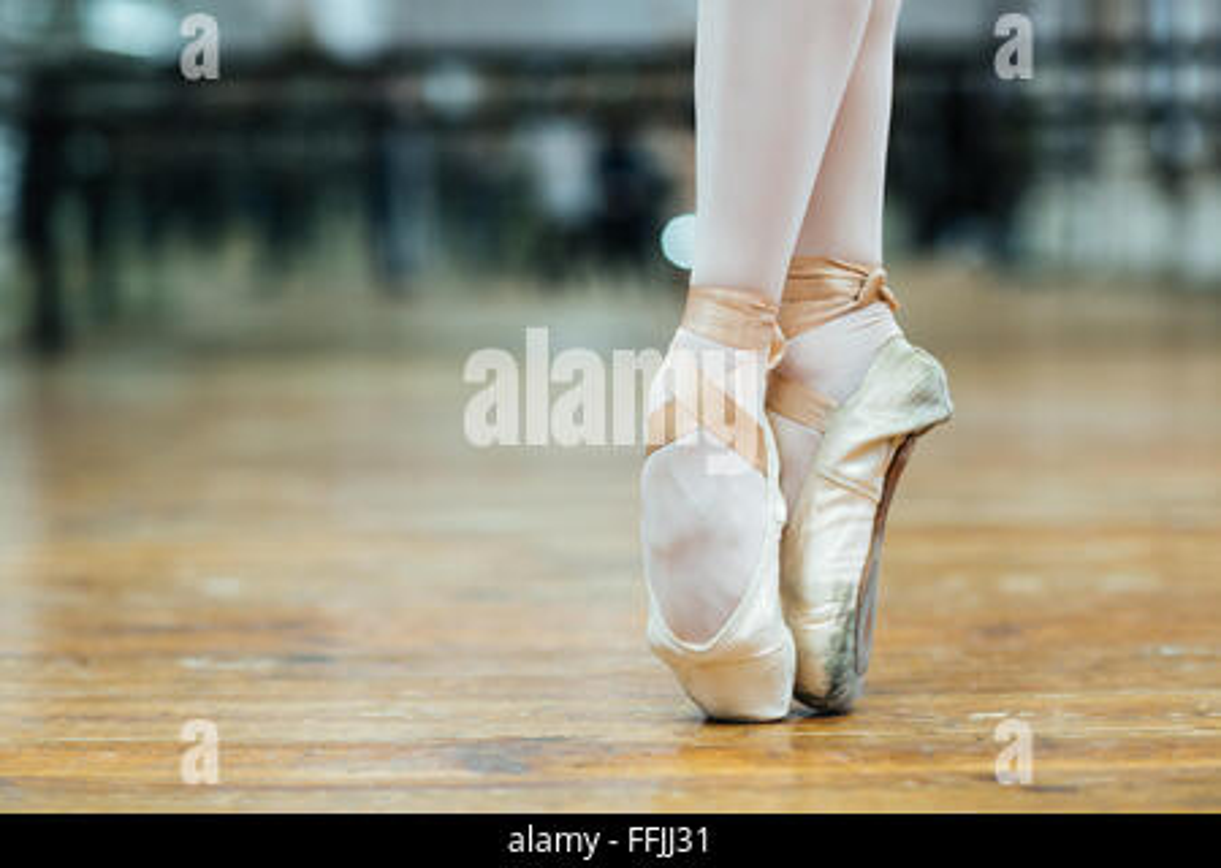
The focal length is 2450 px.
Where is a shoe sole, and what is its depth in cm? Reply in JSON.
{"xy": [861, 606], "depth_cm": 128.6}
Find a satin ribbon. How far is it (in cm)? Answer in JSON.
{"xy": [828, 291], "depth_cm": 132.8}
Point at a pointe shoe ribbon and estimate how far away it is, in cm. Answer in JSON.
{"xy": [706, 394], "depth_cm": 126.1}
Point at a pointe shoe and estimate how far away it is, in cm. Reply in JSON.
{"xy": [845, 484], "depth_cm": 129.4}
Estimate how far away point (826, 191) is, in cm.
132.1
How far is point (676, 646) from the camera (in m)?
1.248
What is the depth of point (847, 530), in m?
1.290
